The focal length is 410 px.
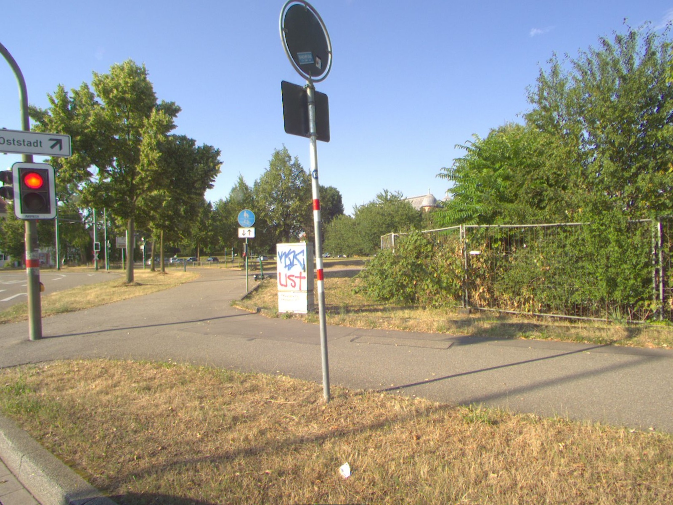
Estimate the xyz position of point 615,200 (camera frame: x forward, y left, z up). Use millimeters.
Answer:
(7592, -5066, 896)

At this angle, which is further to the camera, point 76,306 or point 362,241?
point 362,241

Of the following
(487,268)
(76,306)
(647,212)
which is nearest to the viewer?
(647,212)

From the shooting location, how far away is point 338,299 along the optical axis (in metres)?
12.5

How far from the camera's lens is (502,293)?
9123 millimetres

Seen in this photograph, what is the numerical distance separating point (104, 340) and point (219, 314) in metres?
2.86

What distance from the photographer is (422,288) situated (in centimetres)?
1115

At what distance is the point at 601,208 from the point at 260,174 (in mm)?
26309

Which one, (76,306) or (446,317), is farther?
(76,306)

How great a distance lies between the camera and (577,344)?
5.97m

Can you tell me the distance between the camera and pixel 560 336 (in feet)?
20.4

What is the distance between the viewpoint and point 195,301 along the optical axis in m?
12.7

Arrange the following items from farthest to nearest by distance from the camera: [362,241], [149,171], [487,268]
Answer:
1. [362,241]
2. [149,171]
3. [487,268]

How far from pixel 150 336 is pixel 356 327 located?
3.70 m

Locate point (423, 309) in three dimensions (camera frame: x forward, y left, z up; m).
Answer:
(9.94, -2.09, -1.31)

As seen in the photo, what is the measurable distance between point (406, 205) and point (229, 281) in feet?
151

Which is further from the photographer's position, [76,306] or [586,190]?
[76,306]

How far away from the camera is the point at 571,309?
9266mm

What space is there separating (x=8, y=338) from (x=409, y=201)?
57.6m

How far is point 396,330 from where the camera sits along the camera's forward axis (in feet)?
23.7

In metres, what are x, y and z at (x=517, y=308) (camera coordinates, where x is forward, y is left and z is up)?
(8.92, -3.89, -1.16)

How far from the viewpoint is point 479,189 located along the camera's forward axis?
982 centimetres

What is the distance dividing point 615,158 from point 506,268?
3026 mm
